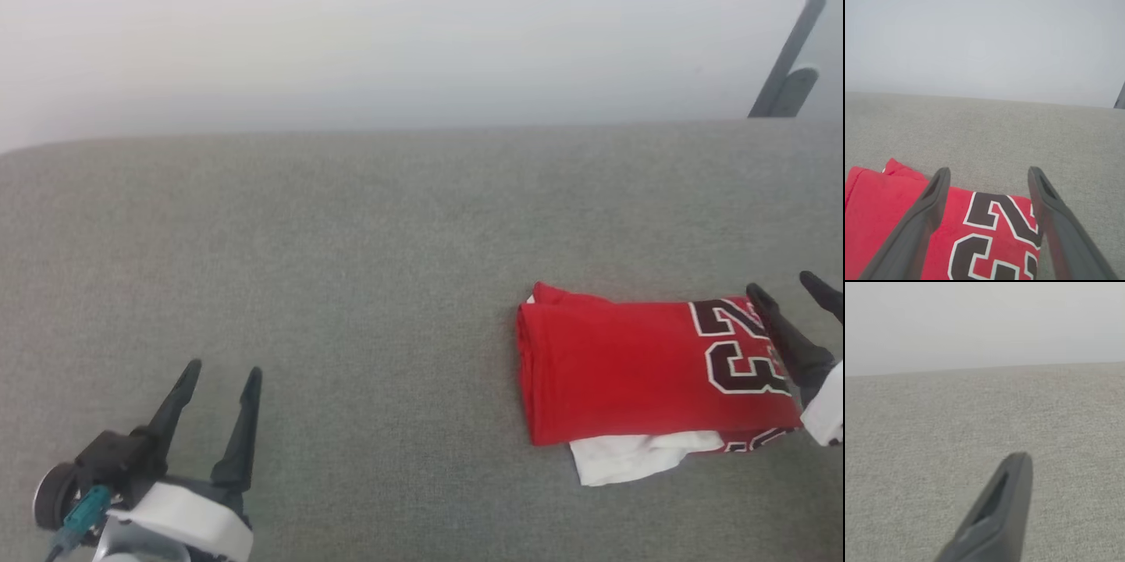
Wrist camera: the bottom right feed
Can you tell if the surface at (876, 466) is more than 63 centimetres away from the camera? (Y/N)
N.
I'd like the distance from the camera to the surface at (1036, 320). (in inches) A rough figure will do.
Maybe 24 inches.
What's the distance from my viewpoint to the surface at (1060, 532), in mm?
Somewhere near 248 millimetres.
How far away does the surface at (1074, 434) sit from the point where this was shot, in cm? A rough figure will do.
About 32 centimetres from the camera.
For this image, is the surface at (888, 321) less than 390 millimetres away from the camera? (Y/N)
N.
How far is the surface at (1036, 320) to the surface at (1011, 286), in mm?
I'd say 58 millimetres.
